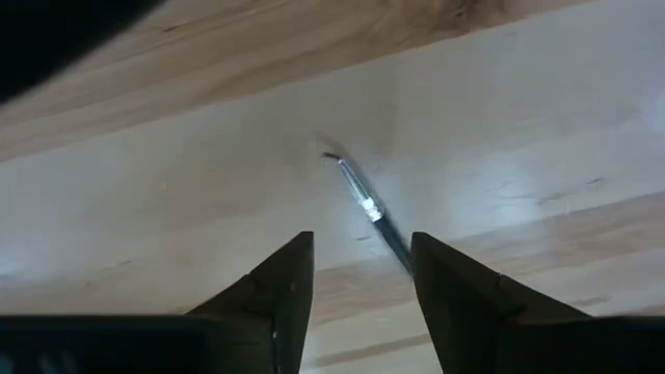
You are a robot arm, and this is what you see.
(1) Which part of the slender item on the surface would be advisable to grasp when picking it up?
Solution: The black handle.
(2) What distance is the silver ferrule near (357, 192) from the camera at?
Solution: 0.123 metres
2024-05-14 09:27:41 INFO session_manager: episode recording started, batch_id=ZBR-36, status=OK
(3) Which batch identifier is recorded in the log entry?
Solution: The recorded batch identifier is ZBR-36.
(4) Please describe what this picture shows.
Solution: A slender tool with a black handle, a silvery section and a dark bent tip, resembling a small brush, lies on a light wood-grain surface between the dark fingers of a gripper.
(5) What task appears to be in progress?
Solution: The gripper appears to be positioned to pick up a thin, brush-like tool.
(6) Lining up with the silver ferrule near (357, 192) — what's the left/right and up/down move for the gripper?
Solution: 0.002 metres left, 0.013 metres up
